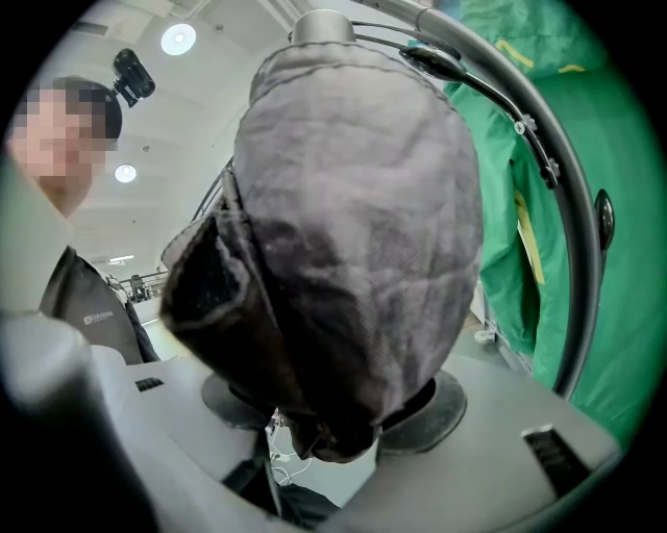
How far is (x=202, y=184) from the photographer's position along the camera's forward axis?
279.7 centimetres

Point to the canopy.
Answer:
[353, 229]
